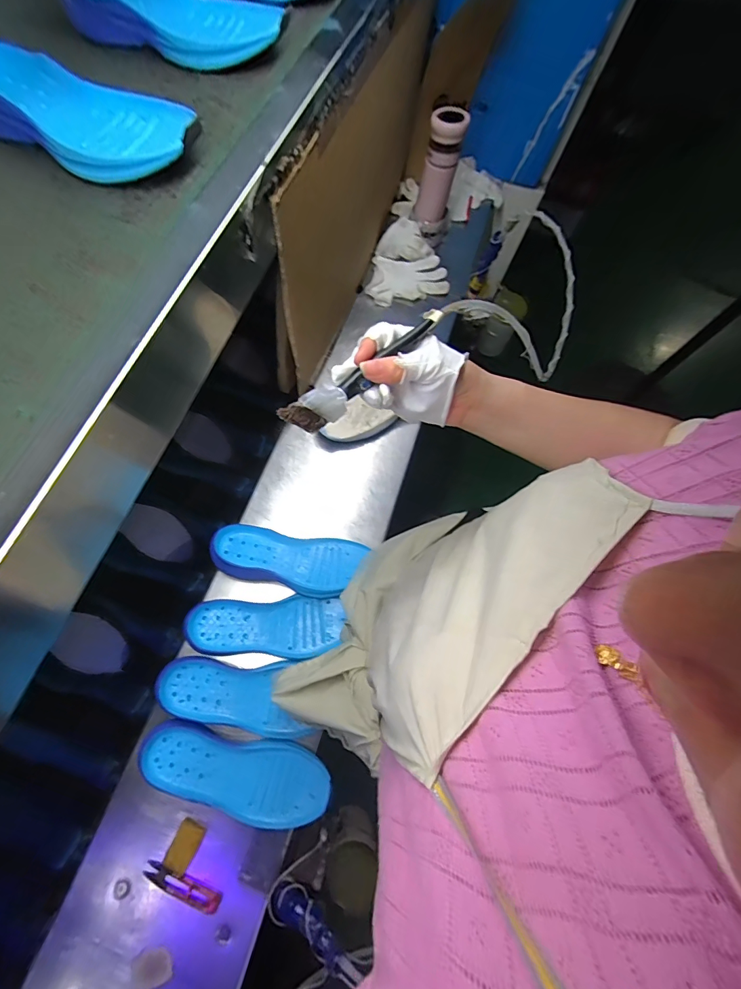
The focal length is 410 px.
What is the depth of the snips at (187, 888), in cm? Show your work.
Edges: (147, 869), (218, 907)
Real size across the view ≈ 10.0 cm
Size in pixels = √((218 − 147)² + (907 − 869)²) = 81 px
Depth = focal length × real size / size in pixels = 410 × 10.0 / 81 = 50.6 cm
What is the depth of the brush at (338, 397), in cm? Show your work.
Edges: (282, 422), (443, 316)
Real size across the view ≈ 16.2 cm
Size in pixels = √((443 − 282)² + (422 − 316)²) = 193 px
Depth = focal length × real size / size in pixels = 410 × 16.2 / 193 = 34.4 cm
